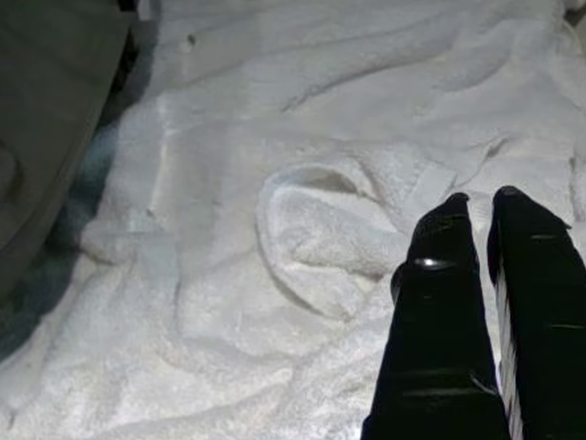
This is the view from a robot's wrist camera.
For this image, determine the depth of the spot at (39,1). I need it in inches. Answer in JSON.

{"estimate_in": 15.1}

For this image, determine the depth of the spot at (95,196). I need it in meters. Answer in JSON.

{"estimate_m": 0.470}

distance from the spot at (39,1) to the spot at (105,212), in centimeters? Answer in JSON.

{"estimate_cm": 11.6}

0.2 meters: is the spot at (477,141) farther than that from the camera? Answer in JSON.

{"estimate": true}

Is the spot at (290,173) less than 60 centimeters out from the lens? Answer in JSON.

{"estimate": true}

